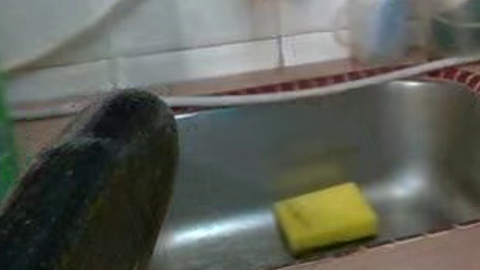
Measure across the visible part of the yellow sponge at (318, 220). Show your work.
Real size ≈ 9.7 cm
Edge pixels: (282, 229), (371, 207)
Size in pixels = √((371 − 282)² + (229 − 207)²) = 92 px
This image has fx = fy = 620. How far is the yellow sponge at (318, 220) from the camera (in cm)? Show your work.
Distance from the camera = focal length × real size ÷ size in pixels = 620 × 9.7 ÷ 92 = 65.4 cm
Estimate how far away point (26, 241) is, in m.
0.062
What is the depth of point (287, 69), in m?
0.722
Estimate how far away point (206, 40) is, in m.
0.701
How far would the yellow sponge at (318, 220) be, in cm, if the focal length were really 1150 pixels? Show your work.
Distance from the camera = focal length × real size ÷ size in pixels = 1150 × 9.7 ÷ 92 = 121.2 cm
